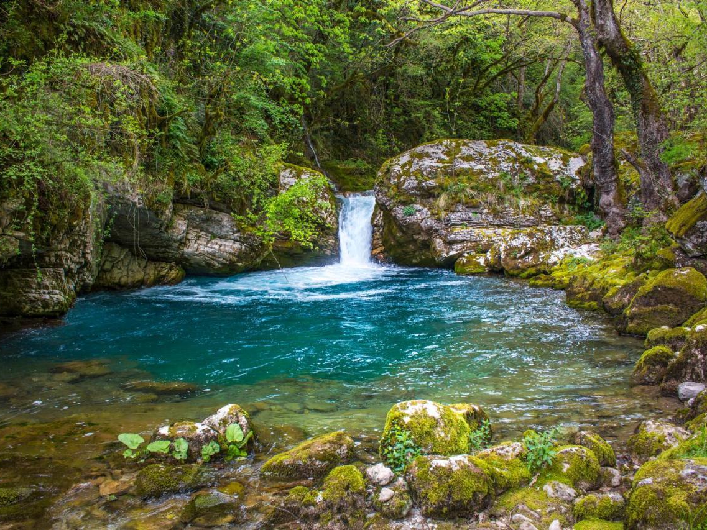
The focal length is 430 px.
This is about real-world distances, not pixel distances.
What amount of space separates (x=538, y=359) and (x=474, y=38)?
16.4m

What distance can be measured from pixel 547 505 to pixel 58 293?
29.6 feet

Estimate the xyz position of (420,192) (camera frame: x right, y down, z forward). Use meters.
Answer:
(2.44, -2.66, 15.86)

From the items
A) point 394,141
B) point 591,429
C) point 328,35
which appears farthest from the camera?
point 394,141

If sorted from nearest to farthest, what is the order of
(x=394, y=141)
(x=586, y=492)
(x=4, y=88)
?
(x=586, y=492), (x=4, y=88), (x=394, y=141)

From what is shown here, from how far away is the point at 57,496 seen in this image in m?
2.97

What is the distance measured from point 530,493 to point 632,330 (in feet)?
17.5

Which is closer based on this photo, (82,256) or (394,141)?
(82,256)

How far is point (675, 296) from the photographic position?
22.3 ft

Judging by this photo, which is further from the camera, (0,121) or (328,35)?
(328,35)

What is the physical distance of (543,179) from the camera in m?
15.9

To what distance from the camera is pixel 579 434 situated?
11.1 feet

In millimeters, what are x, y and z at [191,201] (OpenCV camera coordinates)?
(-4880, -1911, 12843)

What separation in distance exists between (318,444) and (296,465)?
0.83 feet

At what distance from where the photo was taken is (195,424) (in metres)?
3.68

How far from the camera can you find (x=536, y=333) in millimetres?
7431

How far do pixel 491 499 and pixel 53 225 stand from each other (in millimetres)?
8020

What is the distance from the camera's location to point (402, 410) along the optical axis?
3.66 m

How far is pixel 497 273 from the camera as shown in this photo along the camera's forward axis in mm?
13745

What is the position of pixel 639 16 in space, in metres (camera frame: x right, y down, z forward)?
(8.99, -7.84, 13.88)

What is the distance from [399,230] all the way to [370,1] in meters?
11.6

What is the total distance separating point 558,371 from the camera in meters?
5.69
